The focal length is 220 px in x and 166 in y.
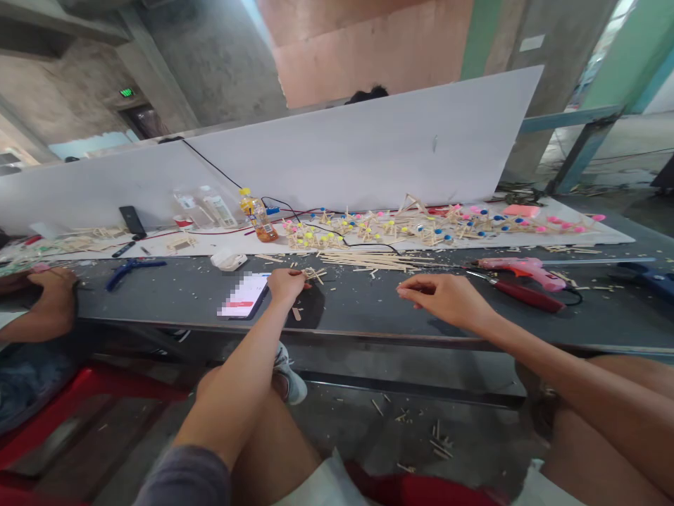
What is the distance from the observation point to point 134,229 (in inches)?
43.24

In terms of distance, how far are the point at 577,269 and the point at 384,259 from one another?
363 millimetres

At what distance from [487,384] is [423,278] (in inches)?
37.83

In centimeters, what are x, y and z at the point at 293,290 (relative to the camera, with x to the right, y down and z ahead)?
(-8.3, 9.2, 41.5)

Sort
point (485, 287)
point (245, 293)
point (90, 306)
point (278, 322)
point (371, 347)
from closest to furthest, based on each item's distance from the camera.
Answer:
point (278, 322) → point (485, 287) → point (245, 293) → point (90, 306) → point (371, 347)

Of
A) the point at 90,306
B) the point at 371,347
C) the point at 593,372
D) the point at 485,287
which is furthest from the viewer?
the point at 371,347

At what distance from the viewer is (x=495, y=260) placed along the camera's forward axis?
1.565 feet

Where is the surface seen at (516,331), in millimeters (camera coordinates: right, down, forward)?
(189, 111, 252)

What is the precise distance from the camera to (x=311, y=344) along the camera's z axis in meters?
1.118

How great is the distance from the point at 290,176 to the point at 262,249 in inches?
14.28

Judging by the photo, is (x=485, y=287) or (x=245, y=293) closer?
(x=485, y=287)

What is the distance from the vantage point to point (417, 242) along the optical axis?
0.611 meters

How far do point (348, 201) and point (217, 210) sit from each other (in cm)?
50.7

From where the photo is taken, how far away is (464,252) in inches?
22.07

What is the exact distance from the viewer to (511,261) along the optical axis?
1.543 ft

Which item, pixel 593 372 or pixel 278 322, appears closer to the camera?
pixel 593 372

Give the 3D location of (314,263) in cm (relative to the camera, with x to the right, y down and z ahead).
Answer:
(-6.1, 3.8, 59.2)

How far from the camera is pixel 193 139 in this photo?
2.334 ft

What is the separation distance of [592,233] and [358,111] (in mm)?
675

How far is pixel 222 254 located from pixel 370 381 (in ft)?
2.242

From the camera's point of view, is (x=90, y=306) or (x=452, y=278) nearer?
(x=452, y=278)

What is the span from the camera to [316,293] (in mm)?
487

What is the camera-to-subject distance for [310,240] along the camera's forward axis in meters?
0.646
